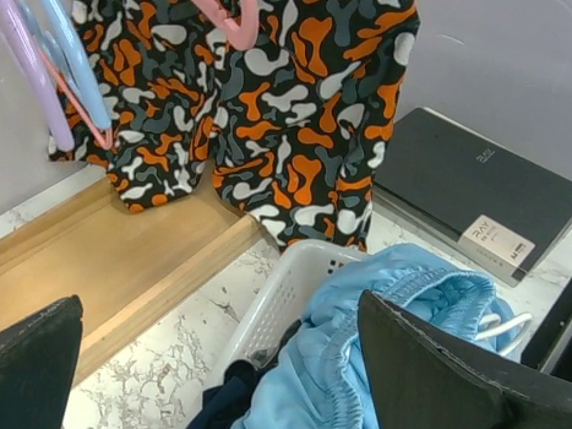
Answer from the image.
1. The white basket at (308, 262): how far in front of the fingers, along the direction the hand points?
approximately 10.8in
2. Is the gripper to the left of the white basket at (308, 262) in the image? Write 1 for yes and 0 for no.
1
